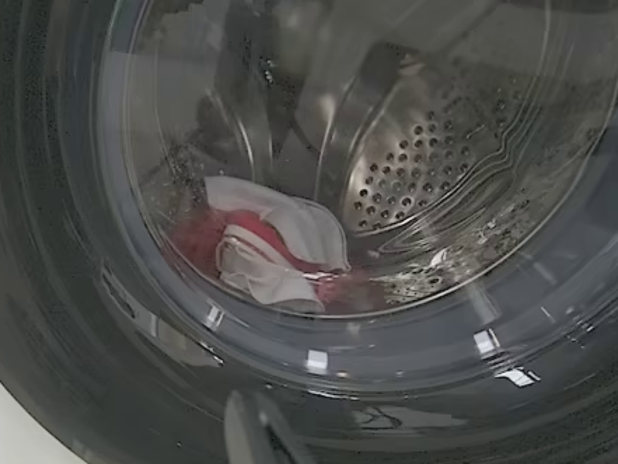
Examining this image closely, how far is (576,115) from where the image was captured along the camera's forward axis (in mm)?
376

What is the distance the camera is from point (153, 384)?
35.1 centimetres

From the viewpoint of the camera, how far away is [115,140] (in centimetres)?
33.7

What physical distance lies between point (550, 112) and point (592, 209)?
5.4 cm

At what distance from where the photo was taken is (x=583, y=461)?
1.227 feet

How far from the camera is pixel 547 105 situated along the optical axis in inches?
14.87

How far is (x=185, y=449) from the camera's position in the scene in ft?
1.180

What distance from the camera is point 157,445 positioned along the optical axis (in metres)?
0.354

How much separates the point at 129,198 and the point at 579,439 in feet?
0.836

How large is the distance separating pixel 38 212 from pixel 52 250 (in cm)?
2.0

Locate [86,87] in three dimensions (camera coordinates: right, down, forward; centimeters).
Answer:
(-10.4, -6.9, 31.6)

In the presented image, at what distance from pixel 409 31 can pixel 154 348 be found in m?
0.201

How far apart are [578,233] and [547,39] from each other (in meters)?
0.100

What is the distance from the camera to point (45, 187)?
31.2 cm

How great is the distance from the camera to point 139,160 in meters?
0.349

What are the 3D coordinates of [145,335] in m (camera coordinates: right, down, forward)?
(-0.085, 0.055, 0.352)

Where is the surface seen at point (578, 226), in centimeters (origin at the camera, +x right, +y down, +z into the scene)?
(13.2, -0.1, 39.5)

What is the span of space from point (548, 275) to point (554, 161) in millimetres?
59
